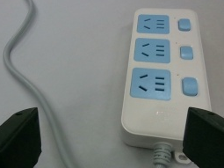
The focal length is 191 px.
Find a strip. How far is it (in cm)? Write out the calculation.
Pixel: (159, 65)
Endpoints: (125, 78), (208, 89)
Size in pixels = √((208 - 125)² + (89 - 78)²) = 84 px
Real size ≈ 7.3 cm
Depth = focal length × real size / size in pixels = 191 × 7.3 / 84 = 16.6 cm
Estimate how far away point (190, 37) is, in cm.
20.1
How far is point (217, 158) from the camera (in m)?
0.08
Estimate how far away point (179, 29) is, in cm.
20.7
